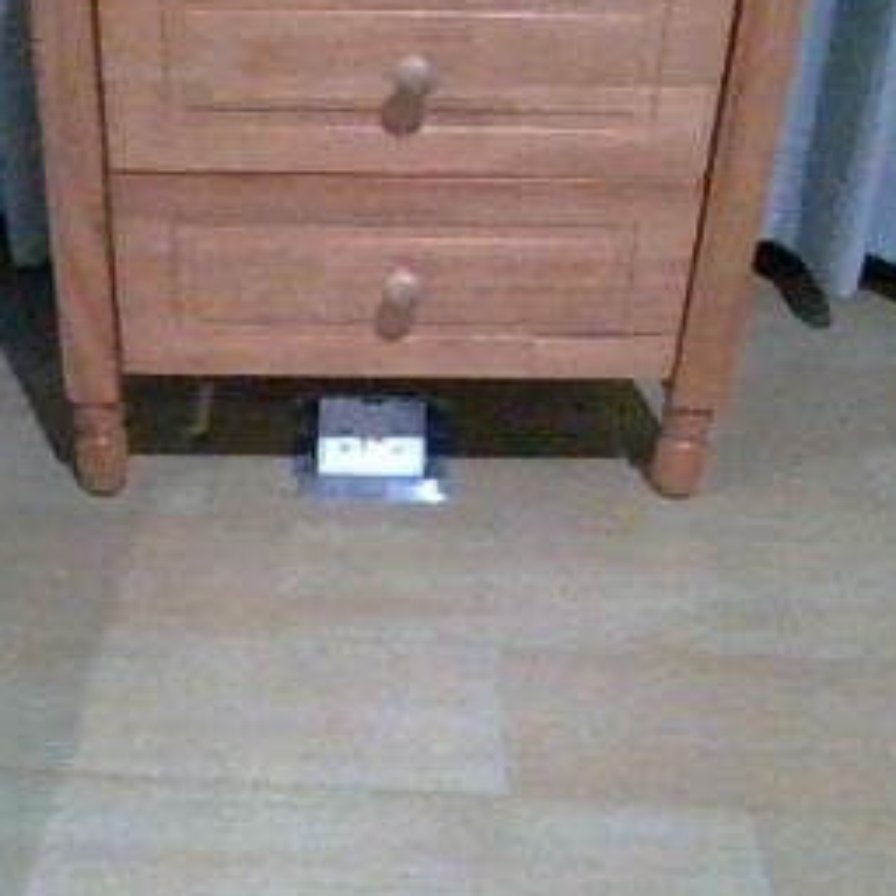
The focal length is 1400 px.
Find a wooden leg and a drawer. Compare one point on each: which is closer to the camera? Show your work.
Wooden leg: at (680, 456), depth ~ 98.8 cm
Drawer: at (313, 54), depth ~ 85.2 cm
Comparison: 85.2 < 98.8
Closer: drawer
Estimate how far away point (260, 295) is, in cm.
92.8
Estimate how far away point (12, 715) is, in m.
0.830
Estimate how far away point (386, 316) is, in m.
0.931
